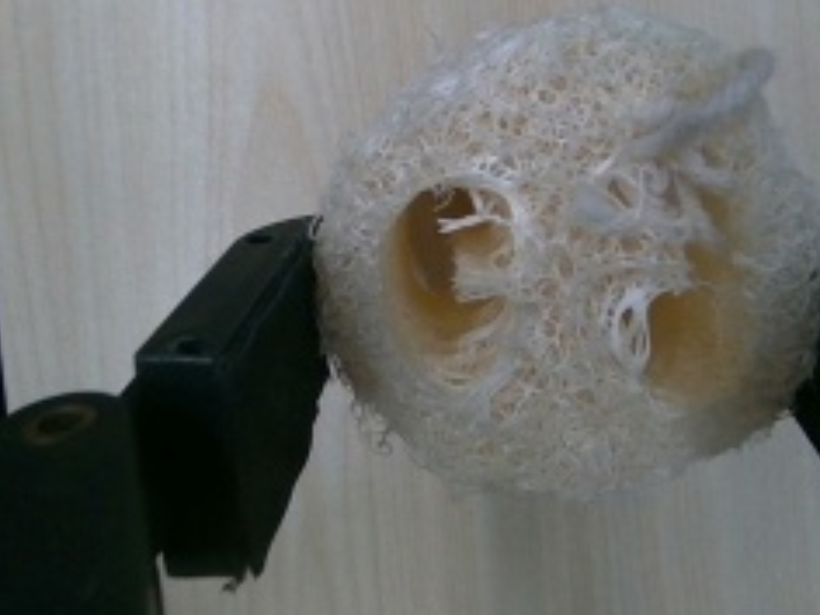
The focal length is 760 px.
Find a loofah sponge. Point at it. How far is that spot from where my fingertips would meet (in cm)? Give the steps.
Where the fingertips would meet: at (537, 255), depth: about 11.2 cm
Loofah sponge: at (575, 251), depth: about 7.3 cm
Forward = object depth - fingertip depth = 7.3 - 11.2 = -3.9 cm
Right of the fingertips: about 0.0 cm
Down from the fingertips: about -0.3 cm
Distance = sqrt(forward^2 + right^2 + down^2) = sqrt((-3.9)^2 + 0.0^2 + (-0.3)^2) = 3.9 cm
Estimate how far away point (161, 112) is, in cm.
17.6
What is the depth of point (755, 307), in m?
0.08
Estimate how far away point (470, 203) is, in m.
0.07
